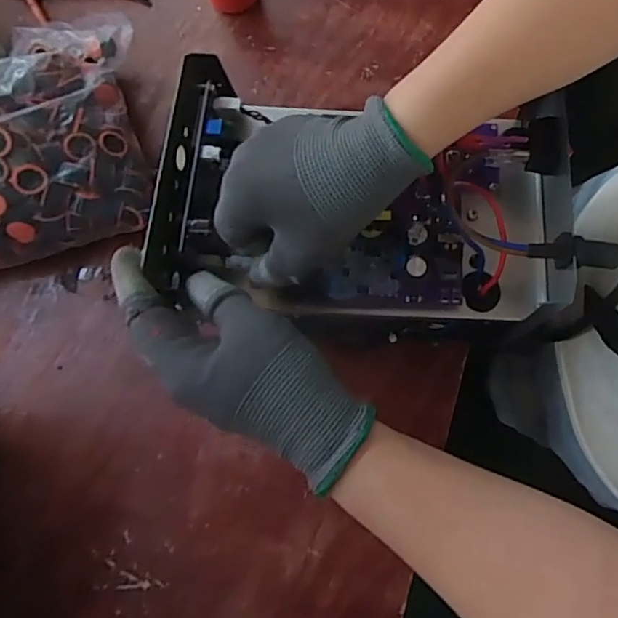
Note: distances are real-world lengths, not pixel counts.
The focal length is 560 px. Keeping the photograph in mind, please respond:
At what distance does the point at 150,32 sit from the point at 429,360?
435 millimetres

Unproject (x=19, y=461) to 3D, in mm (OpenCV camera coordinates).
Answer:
(-214, 111, 517)

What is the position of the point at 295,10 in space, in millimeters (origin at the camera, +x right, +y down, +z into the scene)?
(-13, -316, 564)

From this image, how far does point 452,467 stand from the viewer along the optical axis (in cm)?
29.5

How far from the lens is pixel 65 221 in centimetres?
49.7

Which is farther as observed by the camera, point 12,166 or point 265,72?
point 265,72

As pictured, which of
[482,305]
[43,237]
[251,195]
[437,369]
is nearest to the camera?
[251,195]

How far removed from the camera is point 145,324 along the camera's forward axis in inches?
11.99

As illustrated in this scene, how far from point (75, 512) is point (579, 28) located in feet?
1.617

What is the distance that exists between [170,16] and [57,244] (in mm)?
266

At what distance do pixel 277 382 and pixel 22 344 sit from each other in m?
0.325

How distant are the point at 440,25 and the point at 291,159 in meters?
0.354

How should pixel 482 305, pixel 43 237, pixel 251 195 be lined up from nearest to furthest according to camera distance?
1. pixel 251 195
2. pixel 482 305
3. pixel 43 237

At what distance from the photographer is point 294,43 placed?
0.557 m

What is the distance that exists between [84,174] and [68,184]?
0.046 feet

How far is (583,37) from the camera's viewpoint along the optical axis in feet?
0.819

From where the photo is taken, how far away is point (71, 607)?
0.486m

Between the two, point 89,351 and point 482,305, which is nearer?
point 482,305

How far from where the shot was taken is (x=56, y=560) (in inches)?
19.47

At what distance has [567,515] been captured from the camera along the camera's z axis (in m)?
0.282

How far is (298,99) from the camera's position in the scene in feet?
1.773

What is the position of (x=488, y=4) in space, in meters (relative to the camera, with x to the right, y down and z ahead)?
(0.092, -0.157, 0.256)
